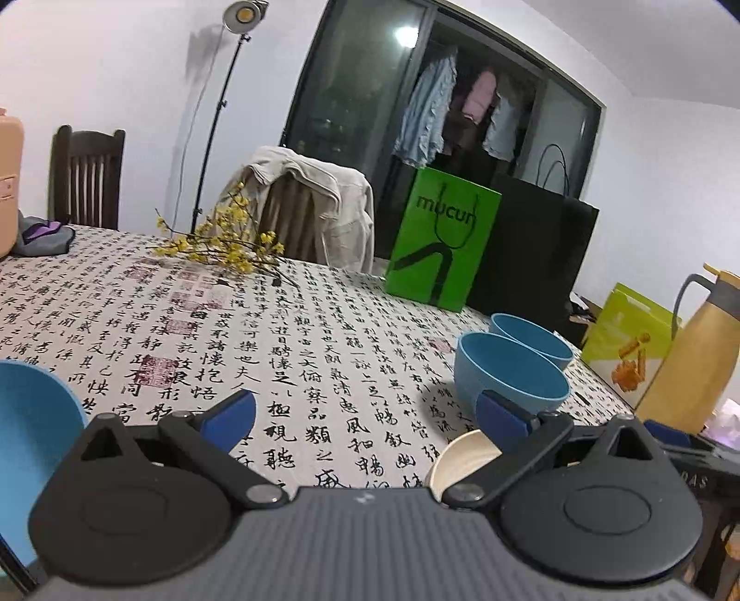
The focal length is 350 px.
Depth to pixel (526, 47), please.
1.83 m or so.
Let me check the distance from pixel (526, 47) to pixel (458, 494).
About 2.91 m.
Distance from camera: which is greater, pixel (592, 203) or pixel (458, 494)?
Pixel (592, 203), it's more distant.
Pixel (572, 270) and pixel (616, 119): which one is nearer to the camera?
I'd say pixel (572, 270).
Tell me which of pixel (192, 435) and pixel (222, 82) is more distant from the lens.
It's pixel (222, 82).
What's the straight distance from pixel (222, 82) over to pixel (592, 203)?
It's about 2.92 m.
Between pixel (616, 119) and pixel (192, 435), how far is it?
Just about 3.51 m.
